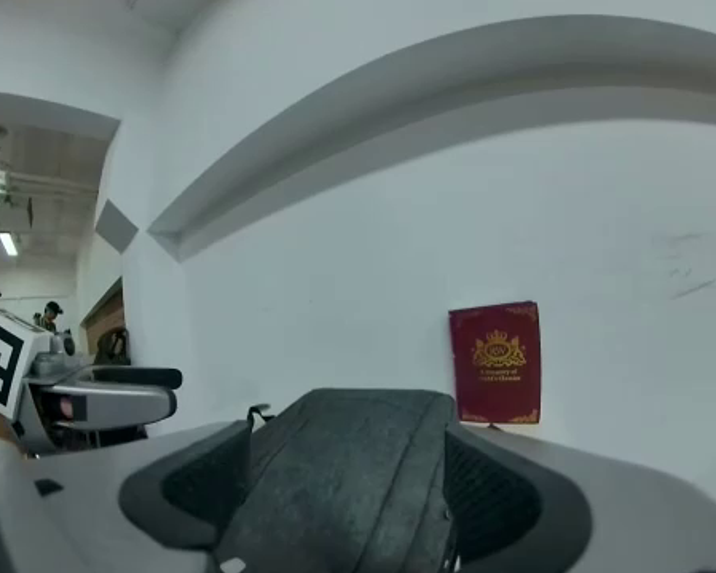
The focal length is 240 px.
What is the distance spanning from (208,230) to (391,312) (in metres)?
0.837

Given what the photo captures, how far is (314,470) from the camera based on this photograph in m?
0.240

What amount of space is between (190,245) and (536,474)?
1.248 metres

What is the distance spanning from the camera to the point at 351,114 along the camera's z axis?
1.809 feet

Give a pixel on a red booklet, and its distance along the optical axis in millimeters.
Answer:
(496, 359), 401 millimeters

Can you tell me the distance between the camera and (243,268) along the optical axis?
777 mm

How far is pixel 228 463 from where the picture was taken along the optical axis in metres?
0.059

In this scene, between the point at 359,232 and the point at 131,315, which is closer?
the point at 359,232

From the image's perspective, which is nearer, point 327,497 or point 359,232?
point 327,497

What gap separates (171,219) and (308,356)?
867 millimetres

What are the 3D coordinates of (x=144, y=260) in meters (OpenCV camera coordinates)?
(-0.974, -0.135, 0.869)

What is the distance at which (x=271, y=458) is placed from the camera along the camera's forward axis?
0.287 metres

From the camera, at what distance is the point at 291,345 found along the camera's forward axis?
67.3cm

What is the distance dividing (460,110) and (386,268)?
41.6 centimetres

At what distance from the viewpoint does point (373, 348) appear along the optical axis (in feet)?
1.842

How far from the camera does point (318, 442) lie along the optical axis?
0.290 m

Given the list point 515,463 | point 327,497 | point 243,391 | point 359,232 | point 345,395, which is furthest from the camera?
point 243,391

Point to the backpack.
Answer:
(337, 530)

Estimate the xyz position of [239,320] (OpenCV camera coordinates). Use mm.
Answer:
(-414, 115, 781)
